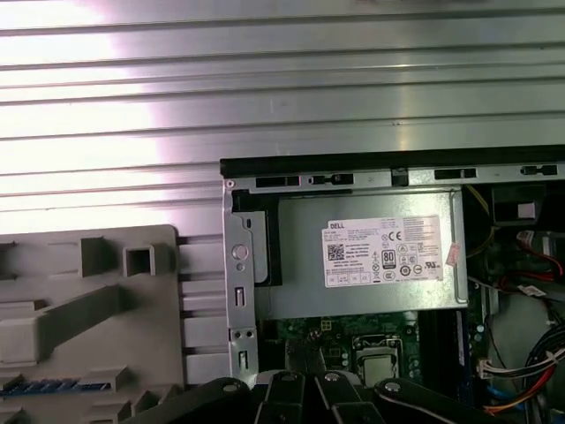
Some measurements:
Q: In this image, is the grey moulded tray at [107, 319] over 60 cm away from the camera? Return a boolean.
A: false
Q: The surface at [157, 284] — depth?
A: 37.0 cm
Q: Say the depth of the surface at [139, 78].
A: 38.1 cm
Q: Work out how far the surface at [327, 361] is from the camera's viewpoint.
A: 35.9 cm
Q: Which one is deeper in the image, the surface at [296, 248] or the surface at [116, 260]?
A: the surface at [116, 260]
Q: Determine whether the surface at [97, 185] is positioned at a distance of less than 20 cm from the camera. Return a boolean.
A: false
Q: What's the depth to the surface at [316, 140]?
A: 38.3 cm
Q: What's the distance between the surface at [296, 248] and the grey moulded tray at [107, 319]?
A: 23.4 cm
